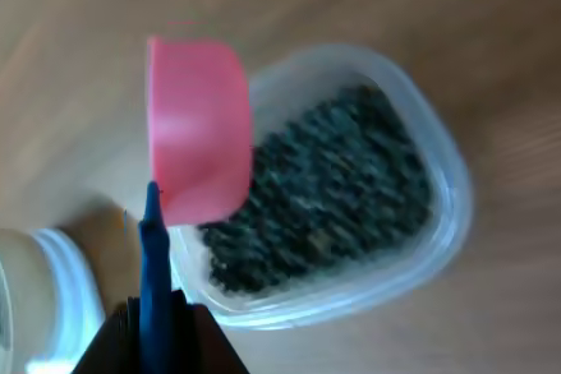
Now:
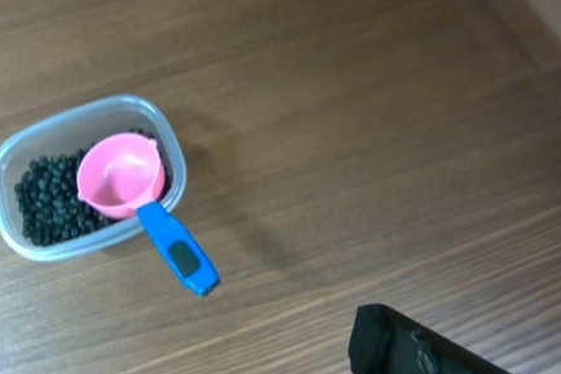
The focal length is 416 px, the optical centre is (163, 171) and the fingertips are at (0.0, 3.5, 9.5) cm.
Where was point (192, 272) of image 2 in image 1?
out of view
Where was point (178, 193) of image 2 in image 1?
[443, 243]
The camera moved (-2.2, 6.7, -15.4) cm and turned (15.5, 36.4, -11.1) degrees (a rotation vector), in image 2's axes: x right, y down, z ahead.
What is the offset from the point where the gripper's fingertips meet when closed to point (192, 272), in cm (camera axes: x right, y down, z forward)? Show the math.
Same point in image 1: out of view, so can't triangulate
Depth ≈ 28.4 cm
Right of the camera = (x - centre x) × depth / focal length = (192 - 163) × 28.4 / 416 = 2.0 cm
Down from the camera = (y - centre y) × depth / focal length = (272 - 171) × 28.4 / 416 = 6.9 cm
Offset = (right, down, depth) - fingertips = (2.0, 6.9, 28.4) - (0.0, 3.5, 9.5) = (2.0, 3.4, 18.9) cm
Would closing now pinch that exact spot? no
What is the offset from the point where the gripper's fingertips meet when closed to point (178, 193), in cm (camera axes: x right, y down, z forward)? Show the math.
Same point in image 1: (443, 243)
Lens distortion: small
With the camera's turn undone = (443, 243) rotated by (-15.5, -36.4, 11.1) degrees = (128, 372)
Parallax in y = 372 - 193 = 179 px
Pixels from centre = 372 - 171 = 201 px
Depth = (focal length × move down - pixels from centre × move ahead) / parallax = (416 × 6.7 - 201 × (-15.4)) / 179 = (2787.2 - (-3095.4)) / 179 = 5882.6 / 179 = 32.9 cm
Right of the camera = (x - centre x) × depth / focal length = (178 - 163) × 32.9 / 416 = 1.2 cm
Down from the camera = (y - centre y) × depth / focal length = (193 - 171) × 32.9 / 416 = 1.7 cm
Offset = (right, down, depth) - fingertips = (1.2, 1.7, 32.9) - (0.0, 3.5, 9.5) = (1.2, -1.8, 23.4) cm
Would closing now pinch that exact spot? no
